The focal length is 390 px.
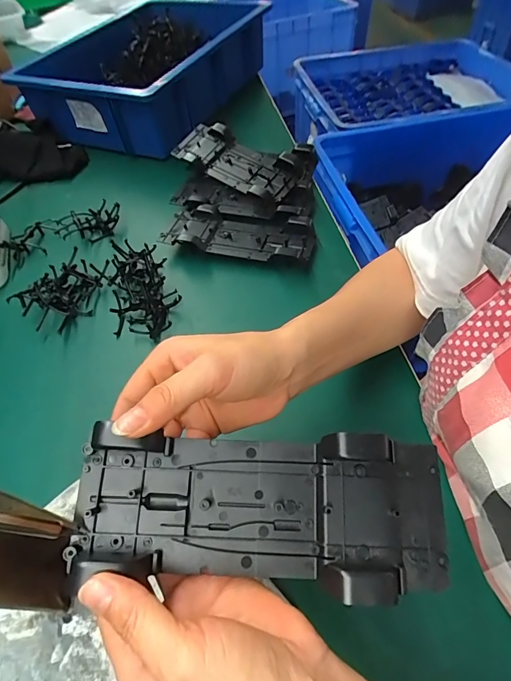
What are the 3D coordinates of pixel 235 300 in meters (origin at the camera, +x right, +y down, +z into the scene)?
(-0.024, -0.049, 0.473)

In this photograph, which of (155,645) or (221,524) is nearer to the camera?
(155,645)

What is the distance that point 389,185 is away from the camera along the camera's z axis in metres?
1.07

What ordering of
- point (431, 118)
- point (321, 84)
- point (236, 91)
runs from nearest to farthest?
point (236, 91) → point (431, 118) → point (321, 84)

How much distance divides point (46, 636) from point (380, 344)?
1.097ft

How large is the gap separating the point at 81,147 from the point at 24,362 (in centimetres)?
47.6

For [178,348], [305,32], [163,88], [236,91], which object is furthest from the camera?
[305,32]

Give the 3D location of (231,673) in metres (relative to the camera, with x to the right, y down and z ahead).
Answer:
(-0.009, 0.129, 0.150)

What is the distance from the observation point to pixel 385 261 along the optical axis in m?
0.37

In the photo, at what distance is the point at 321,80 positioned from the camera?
126.5cm

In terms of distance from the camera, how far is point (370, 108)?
1.17 meters

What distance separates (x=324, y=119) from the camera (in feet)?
3.58

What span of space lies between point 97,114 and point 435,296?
0.63 meters

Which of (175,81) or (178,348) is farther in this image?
(175,81)

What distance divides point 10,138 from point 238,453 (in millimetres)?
744

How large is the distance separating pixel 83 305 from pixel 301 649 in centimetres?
41.7

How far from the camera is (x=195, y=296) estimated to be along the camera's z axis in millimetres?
462

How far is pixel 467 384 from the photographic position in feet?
0.80

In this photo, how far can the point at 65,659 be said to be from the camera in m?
0.26

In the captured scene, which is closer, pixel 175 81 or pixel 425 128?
pixel 175 81

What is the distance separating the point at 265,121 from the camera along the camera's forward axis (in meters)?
0.97

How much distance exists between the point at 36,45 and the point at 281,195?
134.2 centimetres

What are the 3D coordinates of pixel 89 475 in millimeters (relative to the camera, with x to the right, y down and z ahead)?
(-91, 74, 212)
